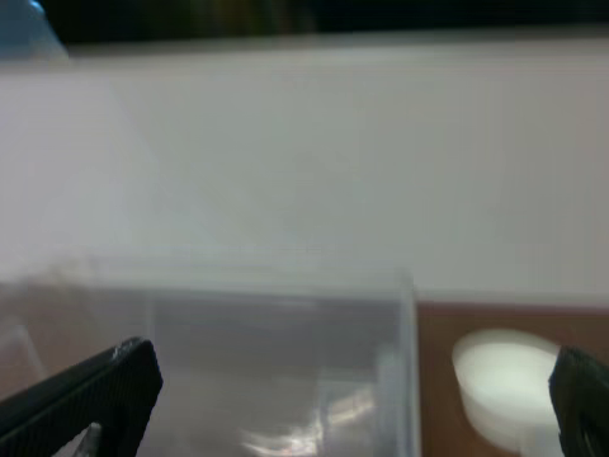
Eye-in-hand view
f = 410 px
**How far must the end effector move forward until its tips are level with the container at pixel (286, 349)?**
26.2 centimetres.

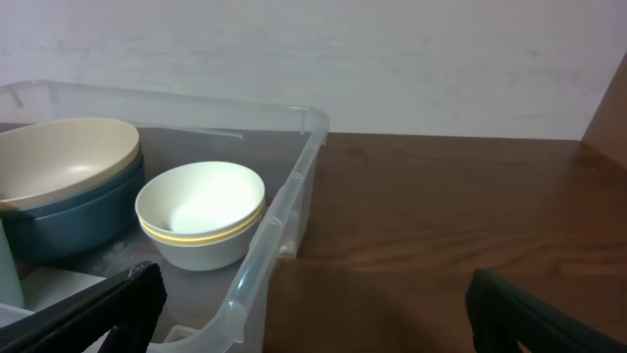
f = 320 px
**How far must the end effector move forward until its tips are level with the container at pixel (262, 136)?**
26.6 centimetres.

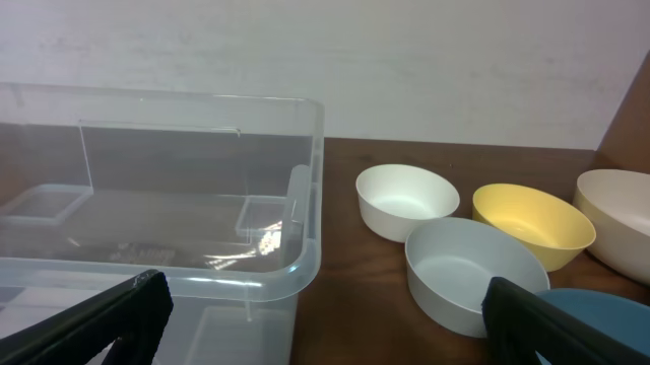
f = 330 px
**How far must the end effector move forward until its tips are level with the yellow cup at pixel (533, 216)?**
26.7 centimetres.

